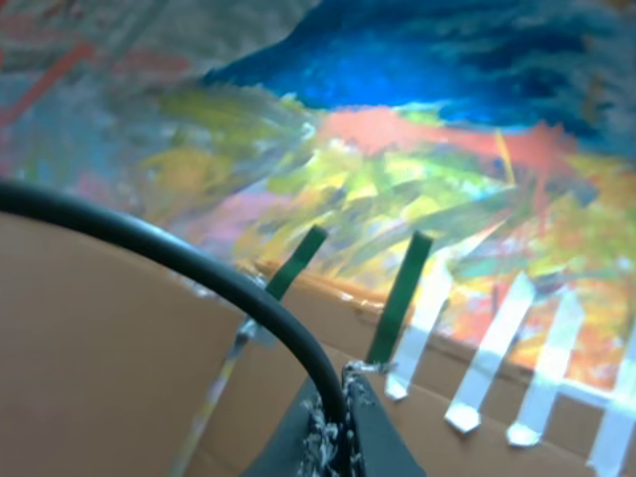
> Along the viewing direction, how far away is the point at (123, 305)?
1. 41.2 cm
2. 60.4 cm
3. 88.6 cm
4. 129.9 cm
2
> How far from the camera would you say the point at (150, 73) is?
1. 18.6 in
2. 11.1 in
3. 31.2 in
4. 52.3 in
4
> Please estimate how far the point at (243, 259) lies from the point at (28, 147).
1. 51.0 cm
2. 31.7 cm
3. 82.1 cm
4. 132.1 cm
3
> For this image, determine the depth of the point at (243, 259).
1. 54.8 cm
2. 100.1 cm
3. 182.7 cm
2
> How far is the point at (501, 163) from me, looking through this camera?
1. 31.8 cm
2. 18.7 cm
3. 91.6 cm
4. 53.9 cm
3
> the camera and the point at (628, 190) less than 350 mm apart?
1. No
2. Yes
1
